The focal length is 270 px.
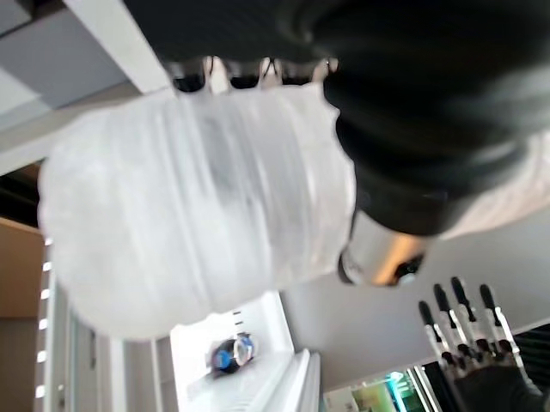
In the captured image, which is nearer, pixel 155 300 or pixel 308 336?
pixel 155 300

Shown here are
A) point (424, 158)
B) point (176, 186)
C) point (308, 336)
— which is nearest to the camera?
point (424, 158)

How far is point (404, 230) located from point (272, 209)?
4.5 cm

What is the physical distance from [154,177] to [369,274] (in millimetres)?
79

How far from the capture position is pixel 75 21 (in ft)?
0.507

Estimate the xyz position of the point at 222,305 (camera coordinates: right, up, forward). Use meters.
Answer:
(-0.023, -0.034, 0.108)

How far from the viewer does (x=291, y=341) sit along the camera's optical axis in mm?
579

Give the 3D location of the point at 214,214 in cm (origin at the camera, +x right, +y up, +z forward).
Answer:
(-2.3, 0.3, 9.5)

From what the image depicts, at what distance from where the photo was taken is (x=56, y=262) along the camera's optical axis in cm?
9.8

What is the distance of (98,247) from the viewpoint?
3.77 inches

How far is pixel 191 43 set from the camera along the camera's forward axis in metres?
0.068

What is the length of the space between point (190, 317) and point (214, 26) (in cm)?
9.7

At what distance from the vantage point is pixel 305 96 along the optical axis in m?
0.105

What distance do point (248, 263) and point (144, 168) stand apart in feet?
0.162

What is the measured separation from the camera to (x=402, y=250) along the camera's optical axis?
0.076m

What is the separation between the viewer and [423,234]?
69 millimetres

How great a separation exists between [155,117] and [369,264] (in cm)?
9.1

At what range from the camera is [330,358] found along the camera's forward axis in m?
0.547

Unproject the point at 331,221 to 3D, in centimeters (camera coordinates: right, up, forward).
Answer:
(2.0, 0.0, 10.3)

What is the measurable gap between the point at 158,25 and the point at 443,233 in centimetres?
8.6

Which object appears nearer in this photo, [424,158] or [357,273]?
[424,158]

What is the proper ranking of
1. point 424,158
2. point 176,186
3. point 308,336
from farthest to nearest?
point 308,336
point 176,186
point 424,158

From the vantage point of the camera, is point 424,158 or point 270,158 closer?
point 424,158
